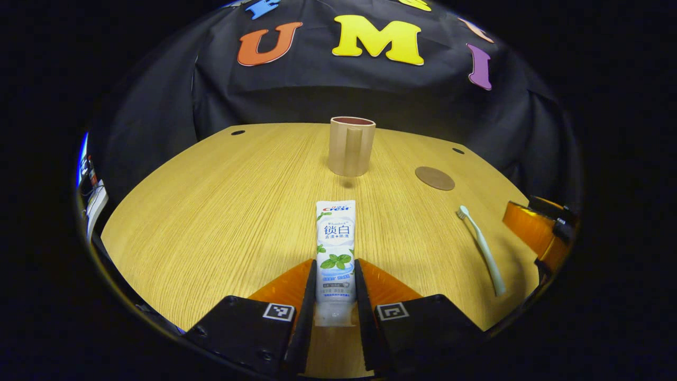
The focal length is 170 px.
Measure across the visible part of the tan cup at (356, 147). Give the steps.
Real span ≈ 6.9 cm
Edge pixels: (329, 144), (372, 149)
Span in the image = √((372 - 329)² + (149 - 144)²) = 43 px
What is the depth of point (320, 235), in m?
0.137
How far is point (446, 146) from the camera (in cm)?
48.9
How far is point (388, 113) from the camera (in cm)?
52.1
